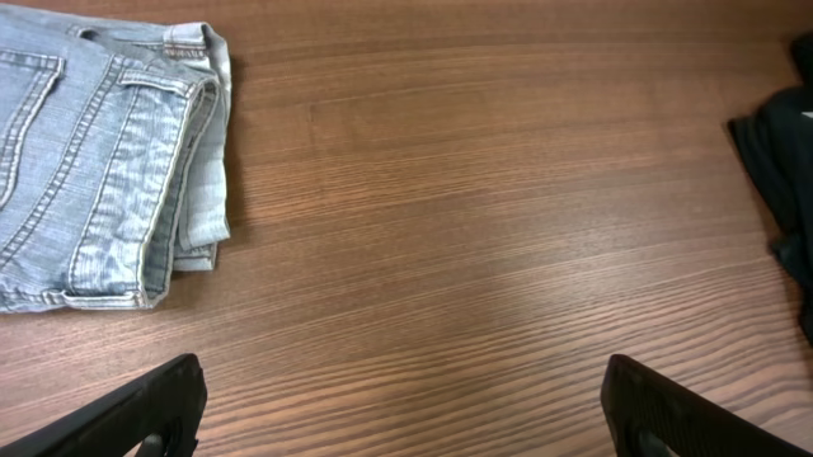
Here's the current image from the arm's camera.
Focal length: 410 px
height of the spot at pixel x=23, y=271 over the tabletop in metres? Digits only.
0.054

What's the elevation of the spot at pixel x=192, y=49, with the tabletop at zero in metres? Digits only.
0.035

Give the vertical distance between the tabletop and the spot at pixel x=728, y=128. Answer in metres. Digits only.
0.000

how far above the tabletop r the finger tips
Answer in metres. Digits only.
0.233

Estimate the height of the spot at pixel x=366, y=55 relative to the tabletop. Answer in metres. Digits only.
0.000

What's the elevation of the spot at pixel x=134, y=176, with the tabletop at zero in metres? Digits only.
0.055

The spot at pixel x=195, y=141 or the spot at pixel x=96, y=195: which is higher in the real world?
spot at pixel x=96, y=195

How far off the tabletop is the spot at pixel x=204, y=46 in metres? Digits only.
0.036

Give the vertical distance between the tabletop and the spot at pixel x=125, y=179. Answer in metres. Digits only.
0.054

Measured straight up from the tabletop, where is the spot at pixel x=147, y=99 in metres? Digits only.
0.055

